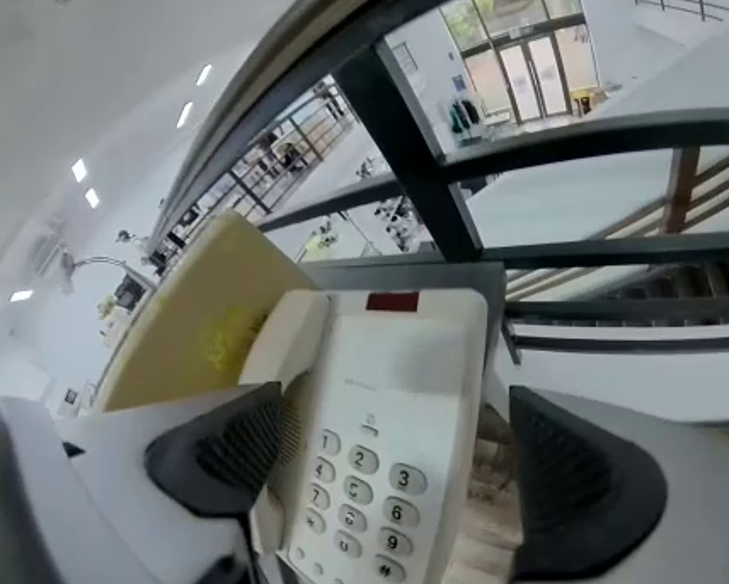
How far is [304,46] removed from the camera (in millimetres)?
180

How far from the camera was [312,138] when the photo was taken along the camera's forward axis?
363.1 centimetres

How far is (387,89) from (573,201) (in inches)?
85.48

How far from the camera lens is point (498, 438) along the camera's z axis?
709 mm

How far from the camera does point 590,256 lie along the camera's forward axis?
0.272 meters

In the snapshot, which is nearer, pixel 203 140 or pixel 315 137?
pixel 203 140

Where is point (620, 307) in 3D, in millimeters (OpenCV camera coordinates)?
(477, 42, 349)

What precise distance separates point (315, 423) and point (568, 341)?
661 millimetres

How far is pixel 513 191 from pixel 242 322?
221.9cm

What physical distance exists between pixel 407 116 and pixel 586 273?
2842mm

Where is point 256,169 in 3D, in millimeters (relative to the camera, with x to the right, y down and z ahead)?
(-1504, -1631, 3154)

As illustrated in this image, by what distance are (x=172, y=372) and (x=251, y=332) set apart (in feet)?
0.218

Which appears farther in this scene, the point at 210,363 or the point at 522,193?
the point at 522,193

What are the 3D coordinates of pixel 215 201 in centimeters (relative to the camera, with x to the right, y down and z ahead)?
(-192.7, -110.9, 295.4)

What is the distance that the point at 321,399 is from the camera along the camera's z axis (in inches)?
6.29

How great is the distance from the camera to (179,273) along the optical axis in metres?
0.169

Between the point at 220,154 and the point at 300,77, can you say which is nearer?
the point at 300,77

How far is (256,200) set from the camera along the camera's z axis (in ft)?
10.154

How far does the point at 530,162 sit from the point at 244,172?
360.1cm

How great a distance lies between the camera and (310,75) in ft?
0.704

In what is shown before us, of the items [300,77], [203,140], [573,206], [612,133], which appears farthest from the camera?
[573,206]

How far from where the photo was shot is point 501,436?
0.706 m

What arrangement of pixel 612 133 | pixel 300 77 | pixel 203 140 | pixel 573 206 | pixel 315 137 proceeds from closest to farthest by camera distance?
pixel 612 133 → pixel 300 77 → pixel 203 140 → pixel 573 206 → pixel 315 137
